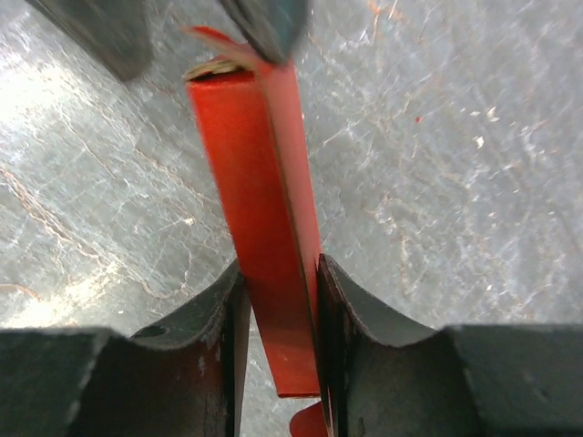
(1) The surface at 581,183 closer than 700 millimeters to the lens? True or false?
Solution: true
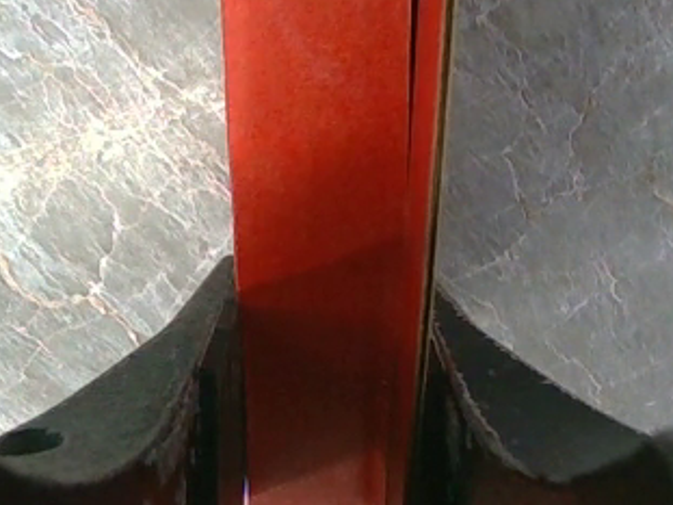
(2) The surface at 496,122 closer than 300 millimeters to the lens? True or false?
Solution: true
